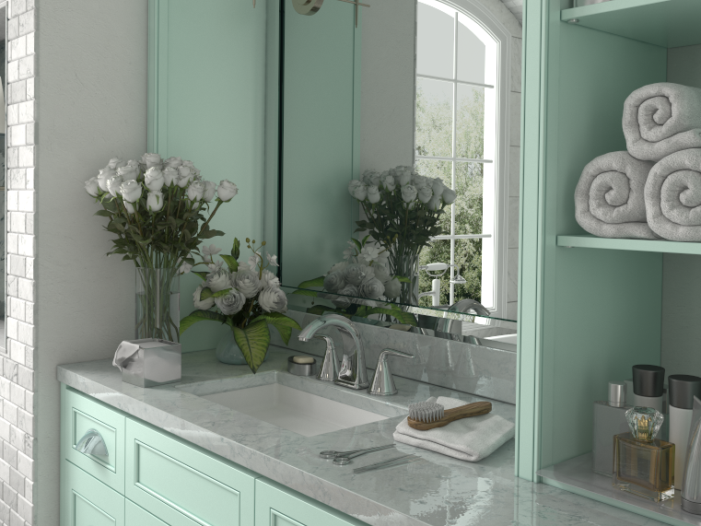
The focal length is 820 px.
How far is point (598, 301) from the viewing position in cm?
161

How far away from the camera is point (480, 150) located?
2.14 metres

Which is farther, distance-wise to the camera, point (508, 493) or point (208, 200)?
point (208, 200)

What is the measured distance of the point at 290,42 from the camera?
2746mm

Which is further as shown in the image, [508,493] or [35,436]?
[35,436]

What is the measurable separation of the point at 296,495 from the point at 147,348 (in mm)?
776

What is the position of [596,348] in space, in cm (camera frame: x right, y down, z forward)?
(49, 17, 162)

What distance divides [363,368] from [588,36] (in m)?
1.10

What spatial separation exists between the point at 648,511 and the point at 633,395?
0.27 meters

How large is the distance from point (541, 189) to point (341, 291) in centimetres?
120

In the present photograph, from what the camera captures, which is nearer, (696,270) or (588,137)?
(588,137)

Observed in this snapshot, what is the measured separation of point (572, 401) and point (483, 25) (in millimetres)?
1040

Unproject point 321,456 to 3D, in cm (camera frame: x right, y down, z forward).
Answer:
(-6, 38, 165)

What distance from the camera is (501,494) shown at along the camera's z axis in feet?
4.79

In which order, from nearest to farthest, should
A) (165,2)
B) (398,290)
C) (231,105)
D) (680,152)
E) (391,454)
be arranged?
(680,152) → (391,454) → (398,290) → (165,2) → (231,105)

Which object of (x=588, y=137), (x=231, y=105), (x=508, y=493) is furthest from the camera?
(x=231, y=105)

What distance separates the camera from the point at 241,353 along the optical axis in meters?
2.52

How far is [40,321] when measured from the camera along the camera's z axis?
245cm

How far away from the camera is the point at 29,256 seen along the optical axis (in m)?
2.46

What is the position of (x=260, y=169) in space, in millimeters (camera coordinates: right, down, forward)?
(-317, -327, 2857)

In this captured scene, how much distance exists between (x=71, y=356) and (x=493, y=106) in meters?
1.47

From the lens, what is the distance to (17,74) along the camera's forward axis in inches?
98.1

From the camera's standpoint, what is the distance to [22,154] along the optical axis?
2473 mm
